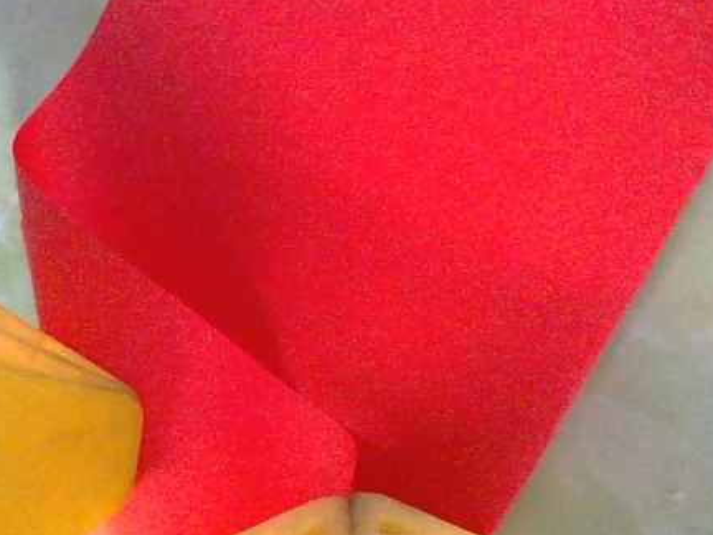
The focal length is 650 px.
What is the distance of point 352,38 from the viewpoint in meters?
0.099

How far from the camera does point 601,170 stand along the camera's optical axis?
87mm

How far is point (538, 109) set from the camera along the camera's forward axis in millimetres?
90

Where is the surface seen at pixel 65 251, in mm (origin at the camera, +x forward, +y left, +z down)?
(113, 52, -3)

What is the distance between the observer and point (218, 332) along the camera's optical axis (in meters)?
0.102

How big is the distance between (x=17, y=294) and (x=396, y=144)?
76mm

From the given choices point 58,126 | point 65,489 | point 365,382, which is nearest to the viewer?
point 65,489

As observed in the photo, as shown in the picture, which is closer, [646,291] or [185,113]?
[646,291]

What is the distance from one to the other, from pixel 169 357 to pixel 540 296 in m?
0.059

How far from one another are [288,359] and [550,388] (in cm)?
3.9

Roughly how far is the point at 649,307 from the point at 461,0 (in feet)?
0.166

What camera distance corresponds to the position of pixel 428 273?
94mm

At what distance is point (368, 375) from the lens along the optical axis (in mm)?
96

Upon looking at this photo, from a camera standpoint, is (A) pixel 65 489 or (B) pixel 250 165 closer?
(A) pixel 65 489

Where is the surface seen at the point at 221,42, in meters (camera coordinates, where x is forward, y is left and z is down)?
(0.106, 0.022, -0.037)

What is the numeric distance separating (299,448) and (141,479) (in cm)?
2.9

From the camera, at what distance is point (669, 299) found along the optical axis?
85mm

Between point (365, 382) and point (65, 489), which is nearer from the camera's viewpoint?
point (65, 489)

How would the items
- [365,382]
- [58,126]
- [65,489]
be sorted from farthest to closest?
1. [58,126]
2. [365,382]
3. [65,489]

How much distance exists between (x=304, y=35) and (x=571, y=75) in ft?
0.135

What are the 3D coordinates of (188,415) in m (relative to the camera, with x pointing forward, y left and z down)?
(0.103, 0.027, 0.024)

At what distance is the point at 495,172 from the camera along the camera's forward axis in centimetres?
9.2

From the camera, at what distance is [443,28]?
0.095 metres
